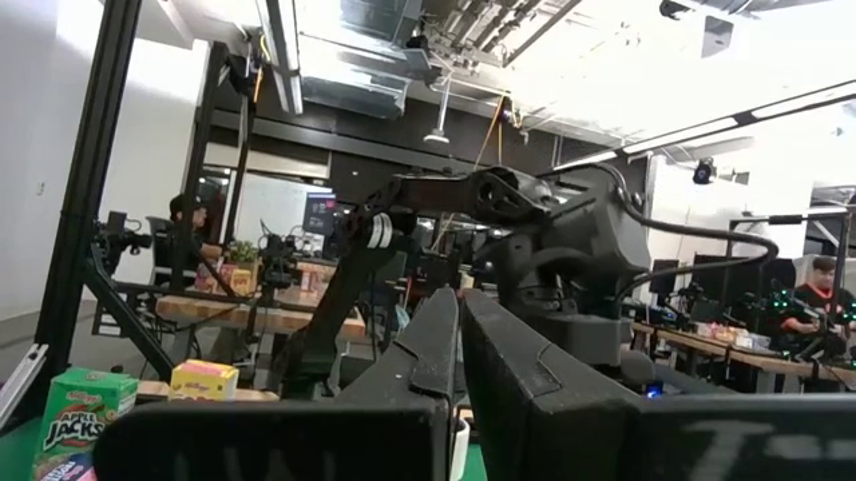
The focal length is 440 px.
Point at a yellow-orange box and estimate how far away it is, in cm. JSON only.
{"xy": [203, 380], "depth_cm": 58.3}
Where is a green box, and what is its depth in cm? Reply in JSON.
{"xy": [94, 396], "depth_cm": 48.4}
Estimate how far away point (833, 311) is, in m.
3.052
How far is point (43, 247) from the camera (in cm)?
338.2
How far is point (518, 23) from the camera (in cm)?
352.6
